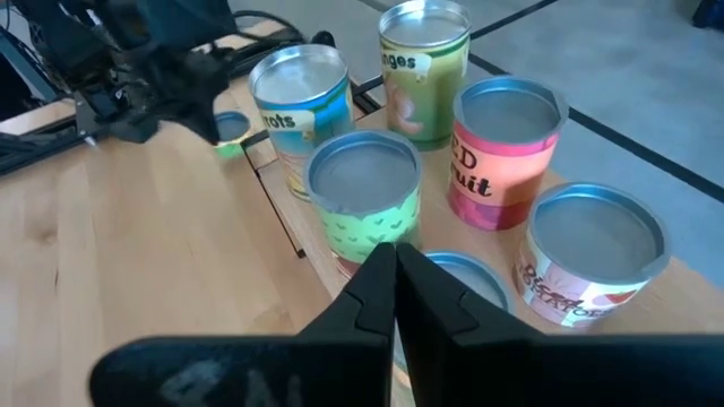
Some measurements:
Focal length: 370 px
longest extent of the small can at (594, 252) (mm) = 81
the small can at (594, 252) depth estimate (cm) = 18.9
